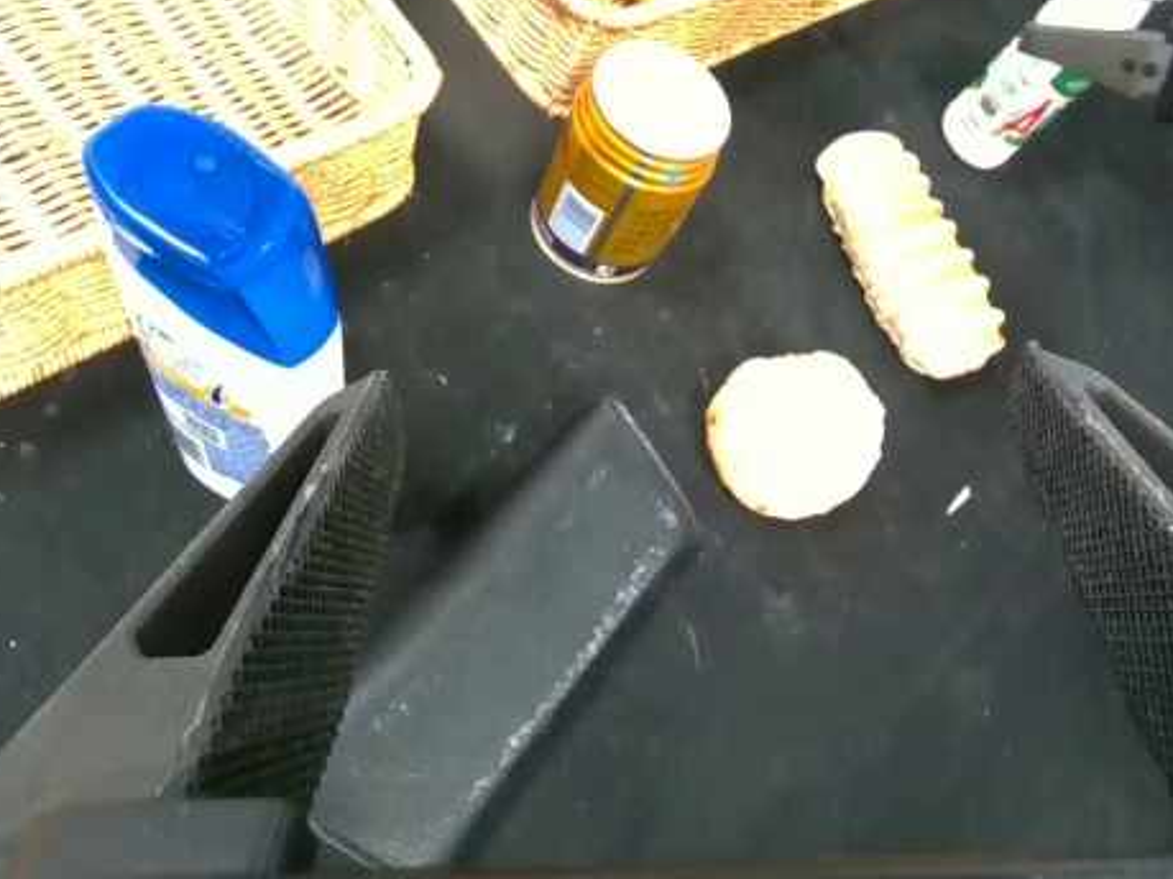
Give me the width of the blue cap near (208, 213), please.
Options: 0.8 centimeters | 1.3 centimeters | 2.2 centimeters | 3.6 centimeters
3.6 centimeters
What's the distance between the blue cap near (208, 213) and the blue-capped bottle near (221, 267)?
1.1 centimeters
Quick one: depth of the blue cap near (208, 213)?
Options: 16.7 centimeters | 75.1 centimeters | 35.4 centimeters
16.7 centimeters
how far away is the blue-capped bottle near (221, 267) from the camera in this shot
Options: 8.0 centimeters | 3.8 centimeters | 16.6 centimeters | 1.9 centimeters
16.6 centimeters
